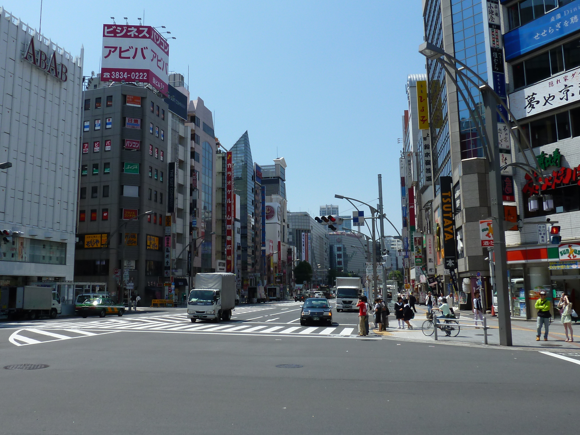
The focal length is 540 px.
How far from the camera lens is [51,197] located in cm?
5582

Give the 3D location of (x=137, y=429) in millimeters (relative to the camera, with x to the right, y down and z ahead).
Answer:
(-2049, 2837, 7297)

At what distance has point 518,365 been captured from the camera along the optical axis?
47.3ft

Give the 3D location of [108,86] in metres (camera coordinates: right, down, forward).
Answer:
(-25.39, -18.24, 74.27)

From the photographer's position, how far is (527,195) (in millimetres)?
32926

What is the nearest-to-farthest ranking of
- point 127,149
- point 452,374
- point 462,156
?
point 452,374, point 462,156, point 127,149

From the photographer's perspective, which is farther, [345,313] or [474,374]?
[345,313]

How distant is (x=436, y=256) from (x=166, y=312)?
2941cm

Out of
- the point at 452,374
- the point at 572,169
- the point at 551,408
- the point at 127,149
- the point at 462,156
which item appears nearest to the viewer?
the point at 551,408

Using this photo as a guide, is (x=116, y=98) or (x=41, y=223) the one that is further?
(x=116, y=98)

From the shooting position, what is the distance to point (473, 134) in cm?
4591

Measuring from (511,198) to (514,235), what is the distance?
2.30 m

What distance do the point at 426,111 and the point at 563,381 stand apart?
189ft

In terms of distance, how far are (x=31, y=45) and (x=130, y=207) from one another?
2584 centimetres

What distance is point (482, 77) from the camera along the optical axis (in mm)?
43189

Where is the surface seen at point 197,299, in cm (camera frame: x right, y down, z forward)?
(-581, 507, 3384)

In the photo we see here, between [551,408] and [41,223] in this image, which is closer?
[551,408]

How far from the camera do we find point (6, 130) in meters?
49.0

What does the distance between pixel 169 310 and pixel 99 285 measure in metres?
18.0

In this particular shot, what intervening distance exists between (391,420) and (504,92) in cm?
2988

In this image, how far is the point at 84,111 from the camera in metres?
73.8

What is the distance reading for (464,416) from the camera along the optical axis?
8403mm

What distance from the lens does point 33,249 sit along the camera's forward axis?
5348cm
